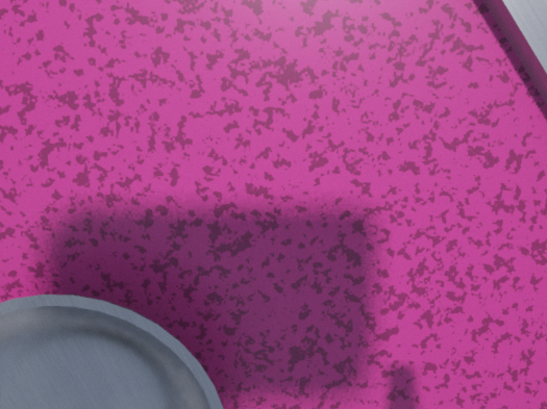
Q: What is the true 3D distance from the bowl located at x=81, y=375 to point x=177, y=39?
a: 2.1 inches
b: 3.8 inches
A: b
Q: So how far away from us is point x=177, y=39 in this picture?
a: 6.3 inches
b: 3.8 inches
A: a
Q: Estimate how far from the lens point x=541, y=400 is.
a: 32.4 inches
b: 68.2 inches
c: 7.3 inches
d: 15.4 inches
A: c
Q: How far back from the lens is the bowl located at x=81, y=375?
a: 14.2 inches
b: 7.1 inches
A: b
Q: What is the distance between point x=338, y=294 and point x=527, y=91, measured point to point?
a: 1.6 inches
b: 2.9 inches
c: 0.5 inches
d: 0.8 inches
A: b
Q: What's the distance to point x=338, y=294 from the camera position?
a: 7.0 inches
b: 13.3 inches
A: a
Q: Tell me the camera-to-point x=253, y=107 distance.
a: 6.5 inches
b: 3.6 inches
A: a
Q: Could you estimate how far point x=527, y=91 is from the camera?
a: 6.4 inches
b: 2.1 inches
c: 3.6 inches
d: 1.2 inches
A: a
